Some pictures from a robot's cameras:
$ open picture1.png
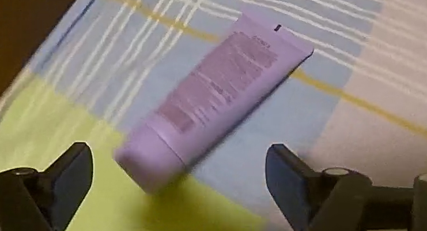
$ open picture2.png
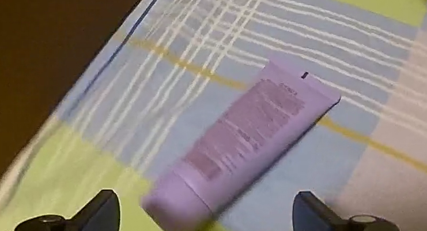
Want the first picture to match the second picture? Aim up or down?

up

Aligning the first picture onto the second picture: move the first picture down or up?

down

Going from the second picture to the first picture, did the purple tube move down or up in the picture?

up

